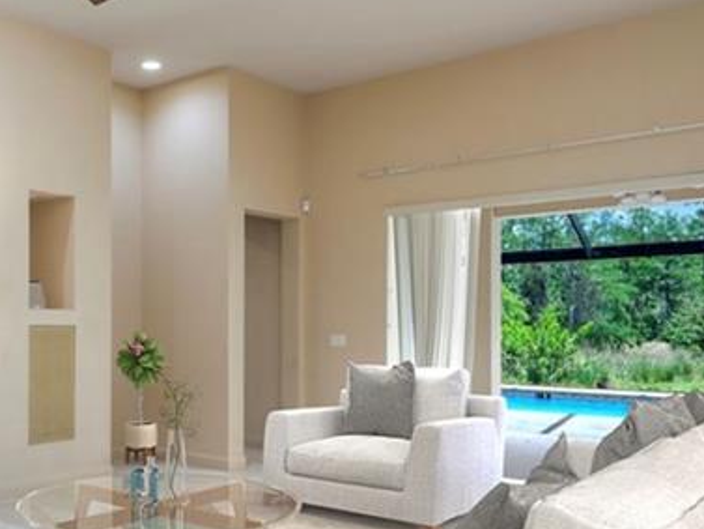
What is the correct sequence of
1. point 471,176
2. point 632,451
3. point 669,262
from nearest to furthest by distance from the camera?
point 632,451 < point 471,176 < point 669,262

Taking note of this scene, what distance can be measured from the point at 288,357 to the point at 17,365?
2.52 metres

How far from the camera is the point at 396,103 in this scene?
671 cm

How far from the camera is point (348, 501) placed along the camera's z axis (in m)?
4.49

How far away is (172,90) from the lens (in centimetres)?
673

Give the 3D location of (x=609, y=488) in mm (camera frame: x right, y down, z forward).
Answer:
(377, 346, 1363)

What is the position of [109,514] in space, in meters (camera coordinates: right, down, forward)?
(-0.88, 0.91, 2.87)

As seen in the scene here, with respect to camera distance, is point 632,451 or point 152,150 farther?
point 152,150

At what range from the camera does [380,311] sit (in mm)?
6617

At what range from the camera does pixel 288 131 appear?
702 cm

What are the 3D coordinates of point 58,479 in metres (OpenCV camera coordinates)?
(-1.92, 1.41, 5.16)

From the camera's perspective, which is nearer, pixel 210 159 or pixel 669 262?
pixel 210 159

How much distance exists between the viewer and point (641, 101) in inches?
226

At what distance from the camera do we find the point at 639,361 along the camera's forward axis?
8.00m

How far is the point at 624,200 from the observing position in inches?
238

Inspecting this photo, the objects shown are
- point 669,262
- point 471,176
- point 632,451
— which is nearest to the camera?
point 632,451

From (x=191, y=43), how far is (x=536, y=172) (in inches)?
97.8

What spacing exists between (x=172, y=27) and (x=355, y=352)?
9.19 ft

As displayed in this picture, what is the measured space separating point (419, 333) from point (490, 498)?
5.24 metres

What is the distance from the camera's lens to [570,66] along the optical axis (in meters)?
6.02

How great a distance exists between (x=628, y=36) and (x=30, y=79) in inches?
148

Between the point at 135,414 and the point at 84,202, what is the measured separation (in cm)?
190
